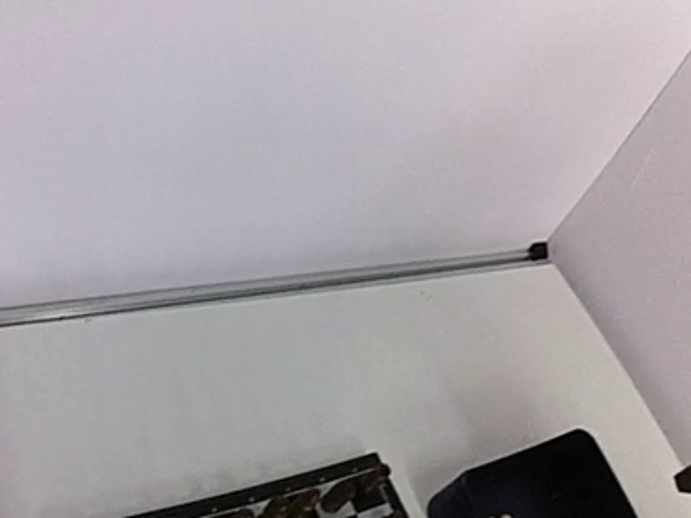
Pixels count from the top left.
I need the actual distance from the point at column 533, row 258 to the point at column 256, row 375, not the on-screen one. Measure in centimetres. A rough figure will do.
About 50 centimetres.
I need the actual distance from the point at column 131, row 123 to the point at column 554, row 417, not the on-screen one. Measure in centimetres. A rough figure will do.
About 53 centimetres.
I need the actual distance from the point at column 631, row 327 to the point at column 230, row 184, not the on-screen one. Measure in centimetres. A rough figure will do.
About 57 centimetres.
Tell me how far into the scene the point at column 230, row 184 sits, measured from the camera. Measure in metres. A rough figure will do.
About 0.53 metres.
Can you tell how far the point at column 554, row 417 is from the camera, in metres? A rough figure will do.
About 0.66 metres.
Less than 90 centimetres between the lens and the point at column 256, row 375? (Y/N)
Y.
